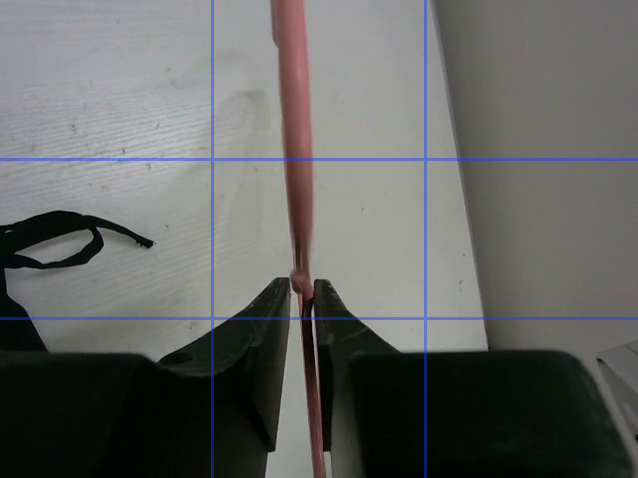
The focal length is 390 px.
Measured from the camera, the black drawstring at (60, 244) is 9.7 inches away.
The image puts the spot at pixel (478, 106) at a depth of 19.8 inches.
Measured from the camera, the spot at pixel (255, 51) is 12.7 inches away.
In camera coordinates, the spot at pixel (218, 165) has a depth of 12.1 inches.
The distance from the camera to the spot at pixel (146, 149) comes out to 10.8 inches.
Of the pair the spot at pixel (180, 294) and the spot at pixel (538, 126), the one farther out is the spot at pixel (538, 126).
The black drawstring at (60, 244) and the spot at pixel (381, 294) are 11.6 inches apart.
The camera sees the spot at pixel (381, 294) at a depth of 16.5 inches.
